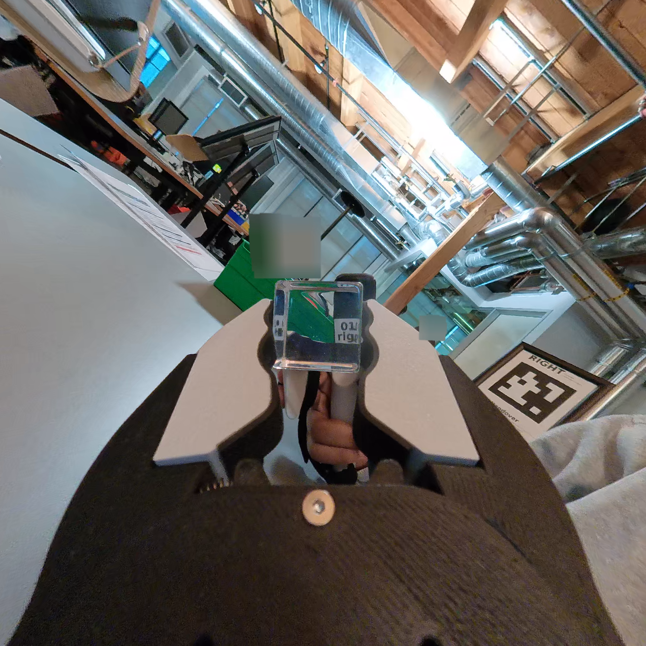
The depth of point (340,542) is 4.5 cm.
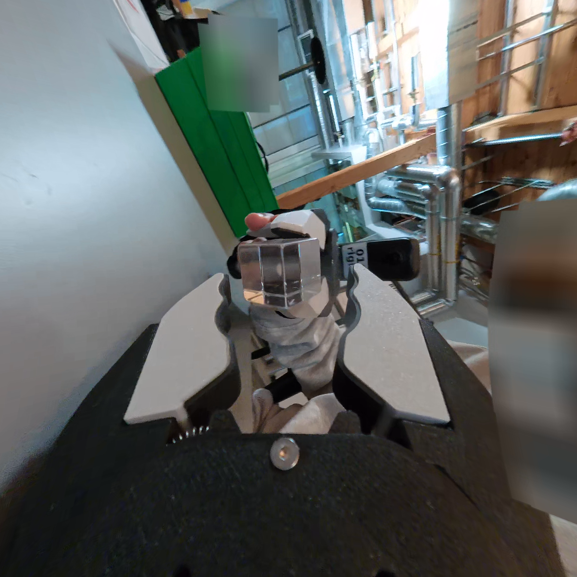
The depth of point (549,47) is 199.0 cm.
